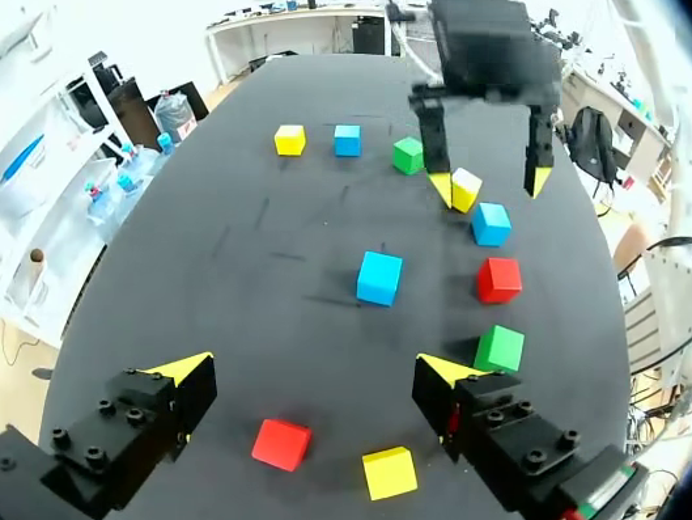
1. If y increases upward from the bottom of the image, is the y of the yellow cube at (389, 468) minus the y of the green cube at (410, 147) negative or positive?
Negative
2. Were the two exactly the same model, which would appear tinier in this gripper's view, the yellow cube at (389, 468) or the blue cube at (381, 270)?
The blue cube
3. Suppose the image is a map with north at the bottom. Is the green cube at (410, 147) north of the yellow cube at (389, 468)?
No
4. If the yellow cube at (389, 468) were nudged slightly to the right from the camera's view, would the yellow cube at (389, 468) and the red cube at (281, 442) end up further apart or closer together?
Further apart
